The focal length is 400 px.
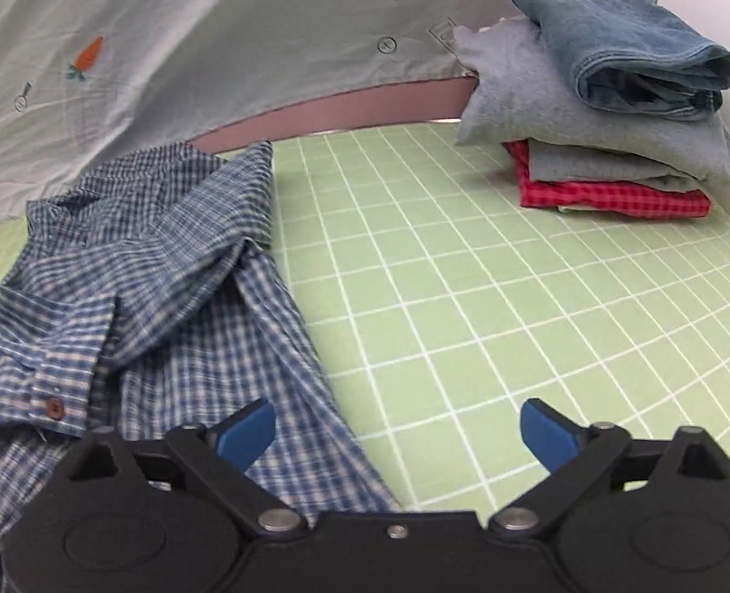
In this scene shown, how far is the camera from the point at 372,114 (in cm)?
55.8

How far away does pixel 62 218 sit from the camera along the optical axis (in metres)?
0.37

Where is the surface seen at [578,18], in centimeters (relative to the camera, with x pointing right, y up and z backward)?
(18.6, 25.5, -26.3)

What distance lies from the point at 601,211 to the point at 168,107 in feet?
1.89

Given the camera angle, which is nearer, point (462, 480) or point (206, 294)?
point (462, 480)

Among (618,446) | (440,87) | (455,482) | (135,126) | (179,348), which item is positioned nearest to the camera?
(618,446)

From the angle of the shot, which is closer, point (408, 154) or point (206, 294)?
point (206, 294)

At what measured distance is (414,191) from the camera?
416 mm

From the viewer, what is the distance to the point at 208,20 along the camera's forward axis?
1.312 feet

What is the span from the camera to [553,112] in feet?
1.05

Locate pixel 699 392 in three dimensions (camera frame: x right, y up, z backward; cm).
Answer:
(24.0, -6.9, -21.1)

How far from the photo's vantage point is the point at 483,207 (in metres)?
0.39

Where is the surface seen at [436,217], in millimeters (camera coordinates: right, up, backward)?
(68, 76, -377)

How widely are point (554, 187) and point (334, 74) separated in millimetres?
353

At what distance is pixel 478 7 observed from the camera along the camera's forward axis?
18.88 inches

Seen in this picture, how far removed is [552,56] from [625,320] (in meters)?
0.26

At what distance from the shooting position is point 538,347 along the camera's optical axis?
10.07 inches

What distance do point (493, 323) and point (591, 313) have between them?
0.273 feet

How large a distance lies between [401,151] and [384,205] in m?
0.14

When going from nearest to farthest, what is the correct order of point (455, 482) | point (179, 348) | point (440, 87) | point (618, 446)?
point (618, 446)
point (455, 482)
point (179, 348)
point (440, 87)

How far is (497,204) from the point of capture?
1.290 feet

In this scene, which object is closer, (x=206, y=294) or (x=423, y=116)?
(x=206, y=294)

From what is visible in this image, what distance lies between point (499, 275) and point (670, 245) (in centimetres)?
22.0
